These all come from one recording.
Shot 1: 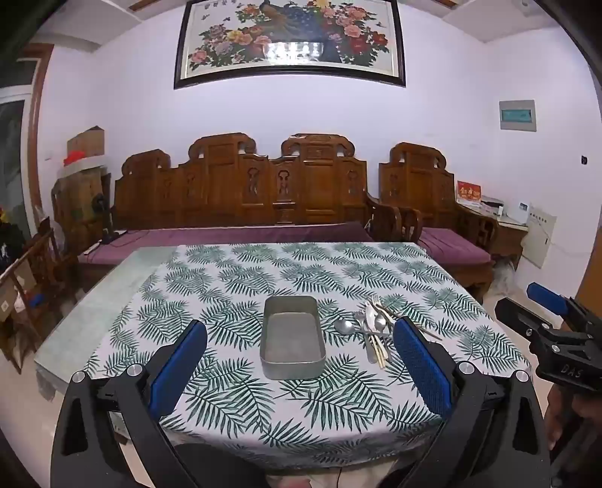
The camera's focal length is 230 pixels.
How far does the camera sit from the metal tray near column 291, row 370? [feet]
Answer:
1.3 feet
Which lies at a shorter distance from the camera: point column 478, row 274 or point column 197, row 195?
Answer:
Point column 478, row 274
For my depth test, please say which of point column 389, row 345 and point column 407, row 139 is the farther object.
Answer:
Point column 407, row 139
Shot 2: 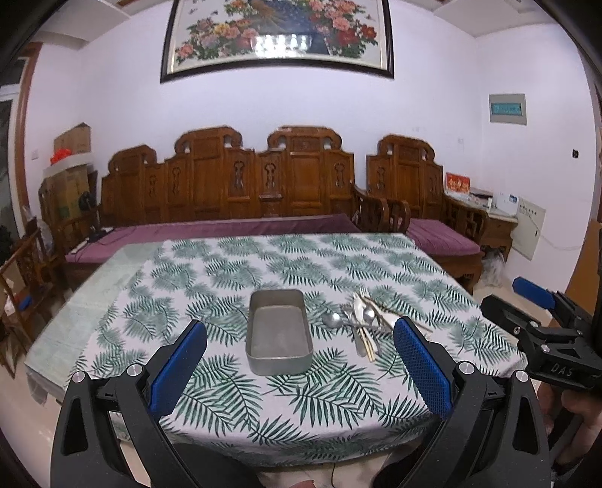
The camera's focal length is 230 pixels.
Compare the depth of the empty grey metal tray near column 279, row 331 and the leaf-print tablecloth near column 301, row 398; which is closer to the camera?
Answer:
The leaf-print tablecloth
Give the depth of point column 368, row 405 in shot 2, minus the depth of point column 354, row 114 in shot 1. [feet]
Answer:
-3.7 feet
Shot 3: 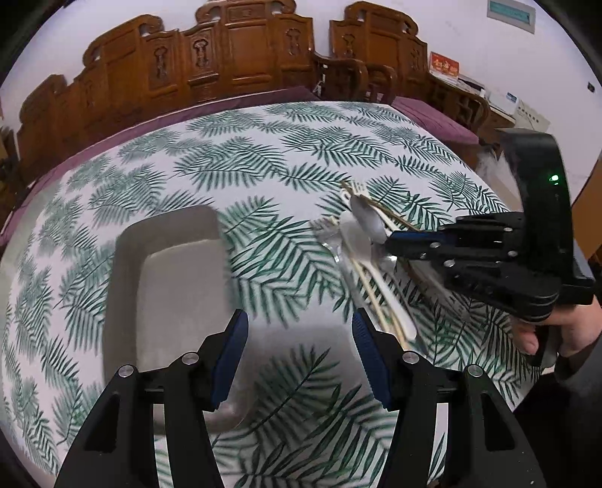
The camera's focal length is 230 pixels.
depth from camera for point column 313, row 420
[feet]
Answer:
0.5 feet
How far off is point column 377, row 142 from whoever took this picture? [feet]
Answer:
1.4 feet
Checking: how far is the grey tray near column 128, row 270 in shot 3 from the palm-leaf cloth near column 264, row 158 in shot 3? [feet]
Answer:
0.9 feet
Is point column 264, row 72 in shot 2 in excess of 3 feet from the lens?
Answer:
Yes
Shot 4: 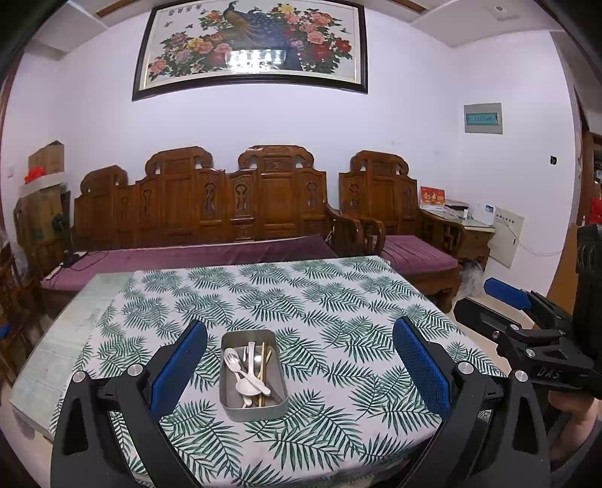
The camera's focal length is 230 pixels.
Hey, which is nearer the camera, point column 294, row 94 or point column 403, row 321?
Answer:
Point column 403, row 321
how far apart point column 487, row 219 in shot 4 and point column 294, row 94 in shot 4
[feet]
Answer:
6.0 feet
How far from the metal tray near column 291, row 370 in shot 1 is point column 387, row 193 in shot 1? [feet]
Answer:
5.1 feet
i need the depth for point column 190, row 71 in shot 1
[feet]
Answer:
4.0 feet
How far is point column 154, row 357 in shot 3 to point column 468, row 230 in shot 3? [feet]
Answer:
1.0 feet
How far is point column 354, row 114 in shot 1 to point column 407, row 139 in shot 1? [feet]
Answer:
1.5 feet
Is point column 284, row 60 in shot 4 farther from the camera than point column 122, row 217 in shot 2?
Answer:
No
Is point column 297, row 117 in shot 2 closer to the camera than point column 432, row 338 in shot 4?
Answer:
No
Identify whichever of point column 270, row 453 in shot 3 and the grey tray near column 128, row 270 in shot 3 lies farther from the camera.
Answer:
The grey tray near column 128, row 270 in shot 3
